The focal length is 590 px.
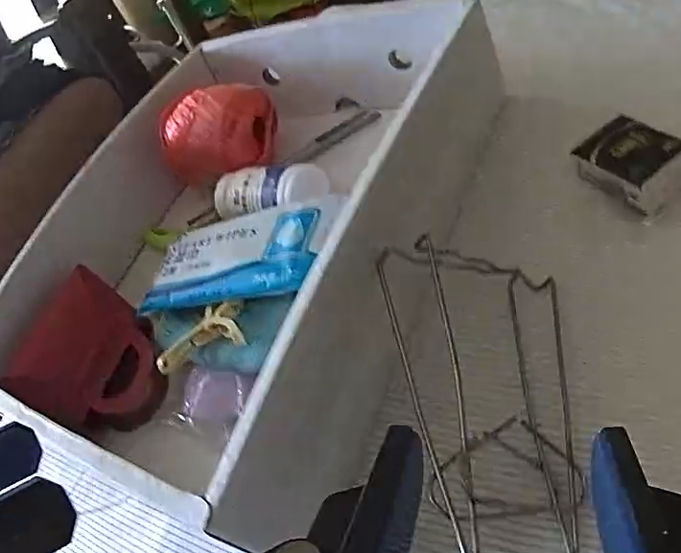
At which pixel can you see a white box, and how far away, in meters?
[353, 288], 0.302 meters

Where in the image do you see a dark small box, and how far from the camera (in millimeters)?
(636, 159), 329 millimeters

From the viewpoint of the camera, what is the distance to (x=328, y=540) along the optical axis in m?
0.09

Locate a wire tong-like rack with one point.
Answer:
(496, 403)

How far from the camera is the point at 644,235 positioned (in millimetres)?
331

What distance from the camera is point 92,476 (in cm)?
41.3

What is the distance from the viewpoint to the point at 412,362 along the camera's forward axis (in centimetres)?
35.0

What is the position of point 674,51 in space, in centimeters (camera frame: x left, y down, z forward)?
(-27.9, -20.3, 43.0)

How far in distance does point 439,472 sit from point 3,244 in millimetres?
913

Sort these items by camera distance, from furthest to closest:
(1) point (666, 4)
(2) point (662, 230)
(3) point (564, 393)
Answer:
(1) point (666, 4) → (2) point (662, 230) → (3) point (564, 393)

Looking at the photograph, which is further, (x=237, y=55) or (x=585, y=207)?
(x=237, y=55)

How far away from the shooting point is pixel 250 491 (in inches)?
9.50

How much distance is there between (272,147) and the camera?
0.53 metres

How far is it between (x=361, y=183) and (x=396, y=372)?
115 mm

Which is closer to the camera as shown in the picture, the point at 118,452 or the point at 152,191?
the point at 118,452

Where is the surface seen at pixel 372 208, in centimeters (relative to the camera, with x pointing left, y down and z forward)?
(-1.6, -3.6, 31.2)

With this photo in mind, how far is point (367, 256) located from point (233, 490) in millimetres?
139

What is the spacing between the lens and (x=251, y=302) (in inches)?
15.21

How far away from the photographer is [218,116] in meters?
0.49

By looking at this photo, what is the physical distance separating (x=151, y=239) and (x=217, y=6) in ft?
4.56
